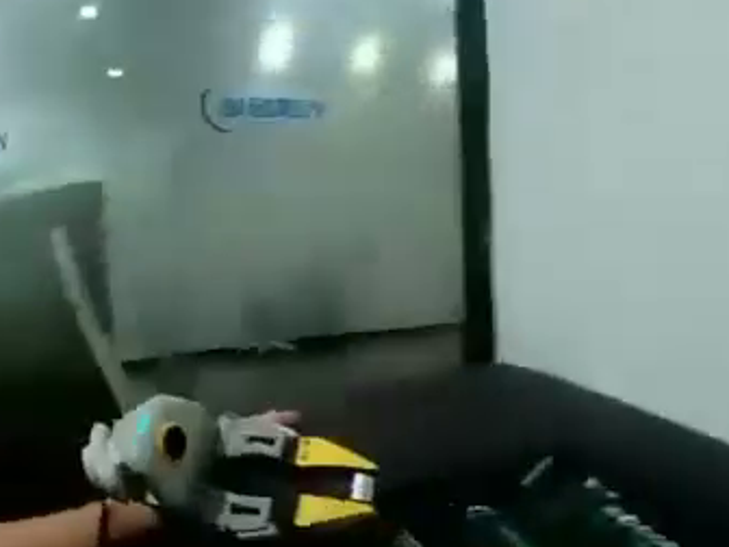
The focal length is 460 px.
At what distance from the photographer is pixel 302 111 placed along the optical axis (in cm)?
85.5

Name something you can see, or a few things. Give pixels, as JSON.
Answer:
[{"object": "glass partition", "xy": [189, 129]}]

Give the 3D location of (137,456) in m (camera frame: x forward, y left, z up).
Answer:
(0.245, 0.146, -0.104)

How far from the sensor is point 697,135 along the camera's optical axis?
45.6 cm

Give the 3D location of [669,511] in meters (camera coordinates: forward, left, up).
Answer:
(0.262, -0.234, -0.178)

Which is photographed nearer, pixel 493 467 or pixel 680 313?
pixel 493 467

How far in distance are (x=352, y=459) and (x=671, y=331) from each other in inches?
18.98

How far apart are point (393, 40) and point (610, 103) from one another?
0.487 meters

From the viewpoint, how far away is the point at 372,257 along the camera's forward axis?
0.910m

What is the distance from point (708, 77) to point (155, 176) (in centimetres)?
88.6

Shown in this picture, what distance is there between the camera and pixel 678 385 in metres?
0.495

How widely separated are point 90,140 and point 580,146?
0.872 meters

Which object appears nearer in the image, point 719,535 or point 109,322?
point 719,535

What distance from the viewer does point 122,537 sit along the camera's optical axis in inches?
10.82

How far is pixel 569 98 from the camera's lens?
2.247 ft

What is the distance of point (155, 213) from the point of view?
0.793 metres

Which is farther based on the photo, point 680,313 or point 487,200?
point 487,200

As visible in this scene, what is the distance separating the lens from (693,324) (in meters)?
0.475
